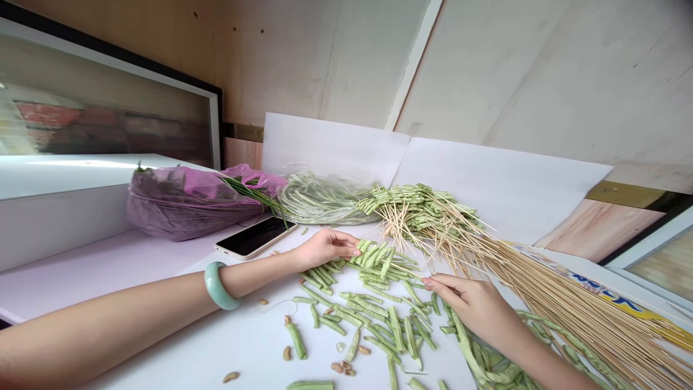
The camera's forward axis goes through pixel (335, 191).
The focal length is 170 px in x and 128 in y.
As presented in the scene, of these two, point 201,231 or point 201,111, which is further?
point 201,111

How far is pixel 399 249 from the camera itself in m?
0.386

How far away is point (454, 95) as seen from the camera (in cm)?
47.4

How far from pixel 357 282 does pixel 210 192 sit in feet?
1.096

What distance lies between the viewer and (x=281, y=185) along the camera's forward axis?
1.577ft

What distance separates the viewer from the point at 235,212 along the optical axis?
35.9cm

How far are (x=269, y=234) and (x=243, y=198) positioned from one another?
0.732 ft

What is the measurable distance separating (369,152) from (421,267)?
45.8 cm

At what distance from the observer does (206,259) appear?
0.929ft

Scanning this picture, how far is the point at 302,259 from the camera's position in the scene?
0.795 ft

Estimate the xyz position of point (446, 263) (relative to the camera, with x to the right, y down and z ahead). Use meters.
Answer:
(0.250, 0.214, 0.379)

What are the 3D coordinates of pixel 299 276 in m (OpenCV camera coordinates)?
(-0.059, 0.183, 0.274)

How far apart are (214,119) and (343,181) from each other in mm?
555

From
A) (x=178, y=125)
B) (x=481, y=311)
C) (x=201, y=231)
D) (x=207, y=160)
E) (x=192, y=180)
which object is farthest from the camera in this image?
(x=207, y=160)

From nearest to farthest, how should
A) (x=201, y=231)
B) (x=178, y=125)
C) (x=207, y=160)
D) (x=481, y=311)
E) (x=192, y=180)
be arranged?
(x=481, y=311) → (x=192, y=180) → (x=201, y=231) → (x=178, y=125) → (x=207, y=160)

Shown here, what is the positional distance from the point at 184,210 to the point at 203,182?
0.072m

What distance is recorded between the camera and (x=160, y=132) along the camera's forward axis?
0.526 metres

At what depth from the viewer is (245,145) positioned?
26.80 inches

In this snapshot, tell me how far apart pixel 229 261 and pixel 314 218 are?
0.683 ft

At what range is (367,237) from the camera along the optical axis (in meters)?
0.419

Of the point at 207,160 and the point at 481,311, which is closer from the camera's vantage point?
the point at 481,311

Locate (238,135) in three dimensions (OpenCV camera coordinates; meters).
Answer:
(-0.413, -0.318, 0.709)

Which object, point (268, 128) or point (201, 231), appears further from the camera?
point (268, 128)
